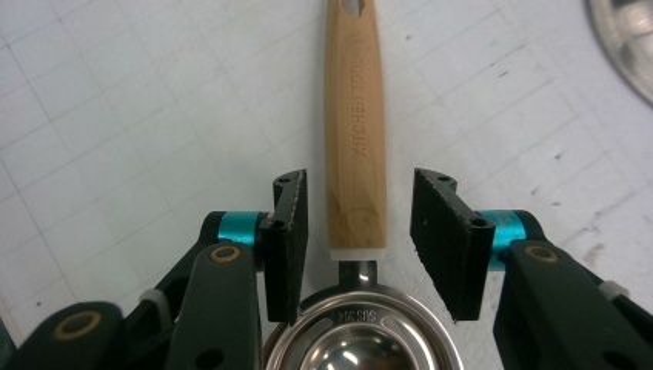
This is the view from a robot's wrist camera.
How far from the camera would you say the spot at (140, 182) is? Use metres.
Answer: That's 0.134 m.
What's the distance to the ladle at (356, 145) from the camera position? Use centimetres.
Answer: It's roughly 12.0 cm from the lens.
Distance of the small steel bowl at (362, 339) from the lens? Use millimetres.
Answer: Around 109 mm.
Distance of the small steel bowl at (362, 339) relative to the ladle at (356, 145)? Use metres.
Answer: Best guess: 0.066 m.
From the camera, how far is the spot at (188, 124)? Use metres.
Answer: About 0.137 m from the camera.
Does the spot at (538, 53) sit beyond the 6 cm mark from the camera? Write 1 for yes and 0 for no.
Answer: 1
